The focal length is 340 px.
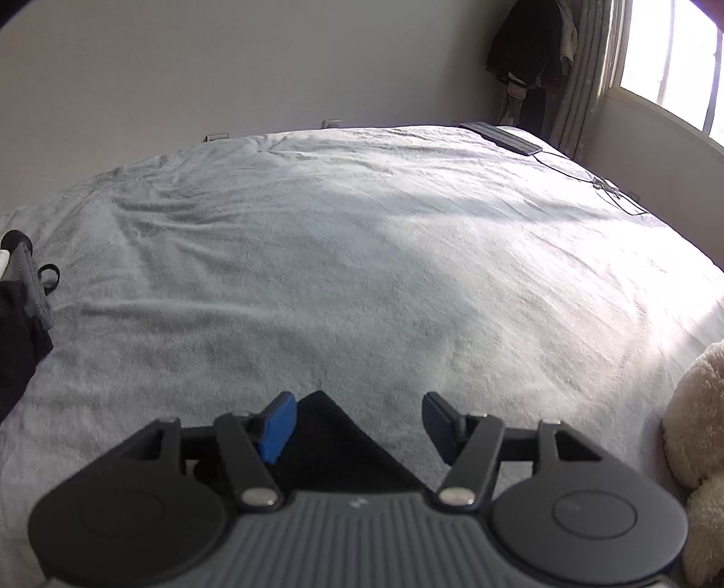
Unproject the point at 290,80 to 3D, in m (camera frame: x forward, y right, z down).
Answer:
(1.051, -0.259, -0.920)

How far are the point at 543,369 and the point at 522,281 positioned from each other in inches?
4.53

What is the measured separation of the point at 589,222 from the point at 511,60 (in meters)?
1.554

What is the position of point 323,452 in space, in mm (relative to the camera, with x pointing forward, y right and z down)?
(158, -17, 66)

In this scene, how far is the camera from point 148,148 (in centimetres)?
92.0

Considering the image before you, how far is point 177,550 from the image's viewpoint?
4.1cm

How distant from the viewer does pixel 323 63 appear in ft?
3.494

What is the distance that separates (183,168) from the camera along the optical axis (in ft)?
1.401

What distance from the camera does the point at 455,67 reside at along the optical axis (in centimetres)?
137.5

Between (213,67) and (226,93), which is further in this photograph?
(226,93)

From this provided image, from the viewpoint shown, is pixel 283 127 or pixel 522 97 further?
pixel 522 97

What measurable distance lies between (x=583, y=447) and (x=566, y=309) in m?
0.256

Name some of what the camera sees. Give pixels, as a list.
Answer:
- plush dog (697, 430)

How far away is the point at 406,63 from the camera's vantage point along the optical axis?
4.064ft

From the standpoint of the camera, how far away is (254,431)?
9.7cm

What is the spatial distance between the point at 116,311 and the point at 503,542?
11.03 inches

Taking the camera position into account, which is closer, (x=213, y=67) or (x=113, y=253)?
(x=113, y=253)

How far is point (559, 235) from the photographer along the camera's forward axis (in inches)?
16.22
